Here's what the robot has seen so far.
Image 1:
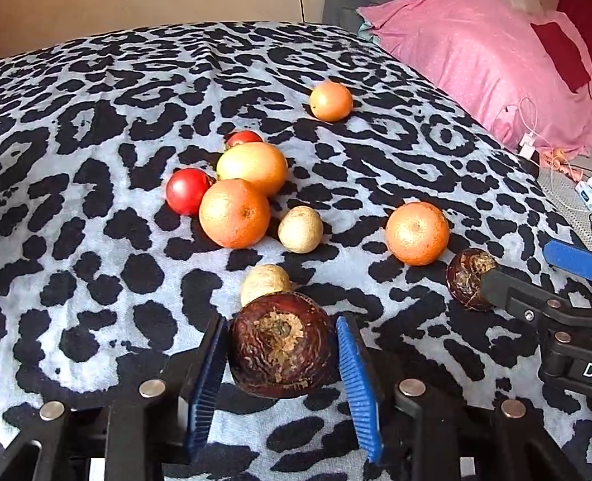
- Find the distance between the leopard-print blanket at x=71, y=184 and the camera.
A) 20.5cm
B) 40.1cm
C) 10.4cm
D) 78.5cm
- A
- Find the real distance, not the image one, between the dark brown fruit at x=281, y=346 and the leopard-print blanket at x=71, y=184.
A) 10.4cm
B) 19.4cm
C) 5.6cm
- B
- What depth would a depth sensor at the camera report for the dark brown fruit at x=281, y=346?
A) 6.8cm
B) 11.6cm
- B
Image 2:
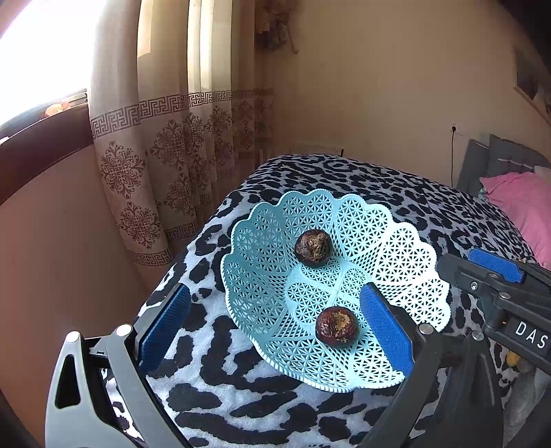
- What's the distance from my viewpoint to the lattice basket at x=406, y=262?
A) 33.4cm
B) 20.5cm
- B
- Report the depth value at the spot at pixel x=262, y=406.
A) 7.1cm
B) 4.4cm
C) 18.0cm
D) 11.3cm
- D
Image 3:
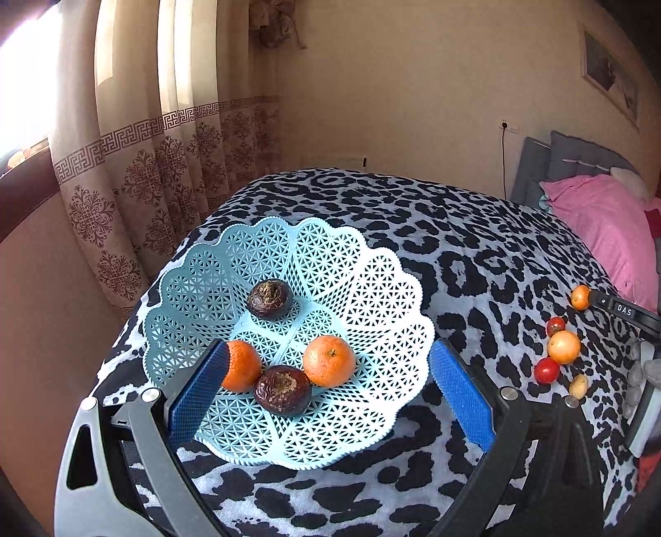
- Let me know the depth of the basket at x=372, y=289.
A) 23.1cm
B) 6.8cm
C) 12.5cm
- A
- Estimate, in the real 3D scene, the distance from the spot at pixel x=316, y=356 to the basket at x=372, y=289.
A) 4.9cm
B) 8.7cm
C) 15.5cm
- B
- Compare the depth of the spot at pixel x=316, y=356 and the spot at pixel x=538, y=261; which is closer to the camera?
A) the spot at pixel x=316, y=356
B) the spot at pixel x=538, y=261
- A
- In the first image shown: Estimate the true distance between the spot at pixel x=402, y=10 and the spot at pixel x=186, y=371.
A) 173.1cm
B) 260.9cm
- A
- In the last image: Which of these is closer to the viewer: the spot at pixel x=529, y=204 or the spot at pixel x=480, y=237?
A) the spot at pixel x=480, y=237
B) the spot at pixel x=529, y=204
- A
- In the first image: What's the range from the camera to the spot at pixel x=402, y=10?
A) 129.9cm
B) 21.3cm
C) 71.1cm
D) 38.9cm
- A
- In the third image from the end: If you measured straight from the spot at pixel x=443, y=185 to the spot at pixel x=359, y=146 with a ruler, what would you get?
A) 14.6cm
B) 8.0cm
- B
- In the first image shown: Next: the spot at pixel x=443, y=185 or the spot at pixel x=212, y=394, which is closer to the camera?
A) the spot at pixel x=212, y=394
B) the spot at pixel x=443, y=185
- A
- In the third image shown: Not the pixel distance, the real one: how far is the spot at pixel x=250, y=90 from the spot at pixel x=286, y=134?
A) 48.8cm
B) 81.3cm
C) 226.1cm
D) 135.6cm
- A
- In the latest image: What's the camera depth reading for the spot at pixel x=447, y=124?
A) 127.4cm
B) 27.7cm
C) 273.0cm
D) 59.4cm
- A
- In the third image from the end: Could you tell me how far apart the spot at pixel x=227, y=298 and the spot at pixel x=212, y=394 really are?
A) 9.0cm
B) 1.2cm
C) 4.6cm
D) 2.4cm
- A
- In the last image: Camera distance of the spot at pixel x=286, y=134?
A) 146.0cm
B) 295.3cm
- A
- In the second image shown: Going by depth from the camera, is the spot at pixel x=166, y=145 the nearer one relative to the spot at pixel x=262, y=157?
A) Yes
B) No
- A
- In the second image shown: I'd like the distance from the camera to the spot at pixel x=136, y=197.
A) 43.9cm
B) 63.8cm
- A
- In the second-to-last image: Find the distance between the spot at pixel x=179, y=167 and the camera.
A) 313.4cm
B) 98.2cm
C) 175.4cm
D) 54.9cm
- D
